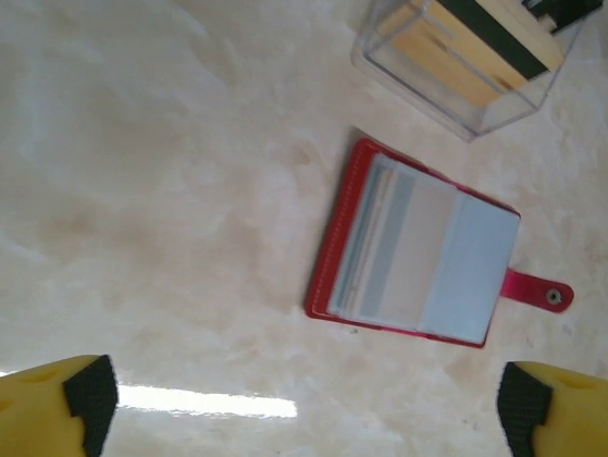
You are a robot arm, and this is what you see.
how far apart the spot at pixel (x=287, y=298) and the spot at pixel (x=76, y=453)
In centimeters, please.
Approximately 15.9 cm.

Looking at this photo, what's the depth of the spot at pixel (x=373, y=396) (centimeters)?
Roughly 27.4 cm from the viewpoint.

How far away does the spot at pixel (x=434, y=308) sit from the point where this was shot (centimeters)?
27.8 cm, roughly.

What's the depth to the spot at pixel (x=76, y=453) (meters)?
I'd estimate 0.081 m.

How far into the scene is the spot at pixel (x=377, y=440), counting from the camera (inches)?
The camera is 11.0 in from the spot at pixel (x=377, y=440).

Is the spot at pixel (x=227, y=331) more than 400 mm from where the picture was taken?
no

